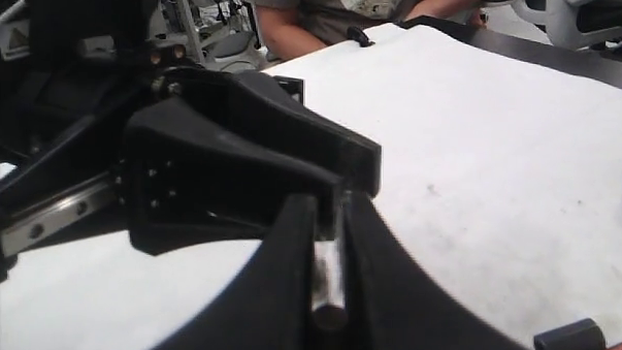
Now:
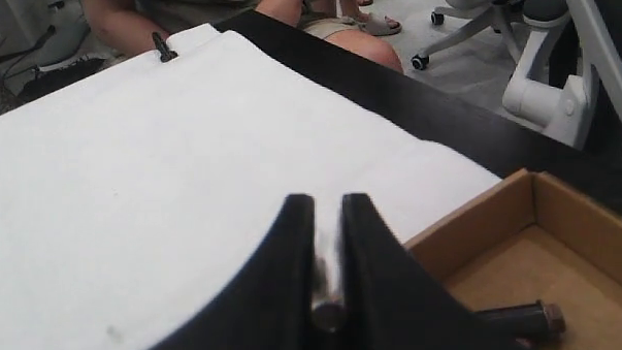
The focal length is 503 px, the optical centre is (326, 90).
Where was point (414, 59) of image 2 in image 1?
hidden
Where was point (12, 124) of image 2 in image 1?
hidden
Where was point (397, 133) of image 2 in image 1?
[611, 90]
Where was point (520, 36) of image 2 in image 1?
hidden
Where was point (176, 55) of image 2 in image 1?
[374, 42]
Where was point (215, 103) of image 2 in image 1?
[429, 72]
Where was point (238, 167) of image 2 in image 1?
[475, 109]
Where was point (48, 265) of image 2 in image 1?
hidden
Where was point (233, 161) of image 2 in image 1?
[468, 105]
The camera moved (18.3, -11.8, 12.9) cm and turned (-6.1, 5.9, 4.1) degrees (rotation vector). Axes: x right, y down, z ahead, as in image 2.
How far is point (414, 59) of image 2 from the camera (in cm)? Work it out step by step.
Match in image 1: hidden, so can't triangulate
Depth: about 206.3 cm
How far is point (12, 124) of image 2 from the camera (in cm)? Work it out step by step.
Match in image 1: hidden, so can't triangulate
Depth: about 59.1 cm
